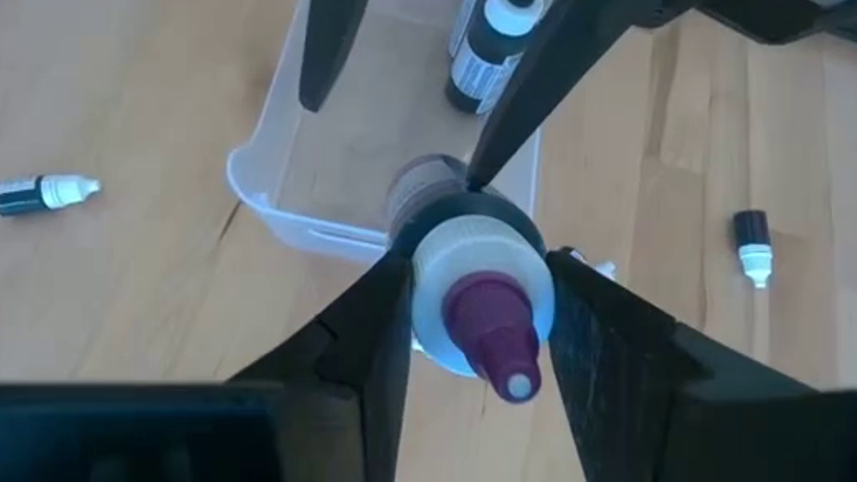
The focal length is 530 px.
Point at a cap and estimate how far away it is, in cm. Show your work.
Position in the image: (487, 324)
Endpoints: (458, 346), (534, 329)
Size in the image = sqrt((534 - 458)^2 + (346 - 329)^2) = 78 px
True size ≈ 1.2 cm
Distance from the camera = focal length * true size / size in the image = 530 * 1.2 / 78 = 8.2 cm
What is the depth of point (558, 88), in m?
0.108
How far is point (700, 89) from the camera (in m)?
0.389
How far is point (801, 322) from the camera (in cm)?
33.5
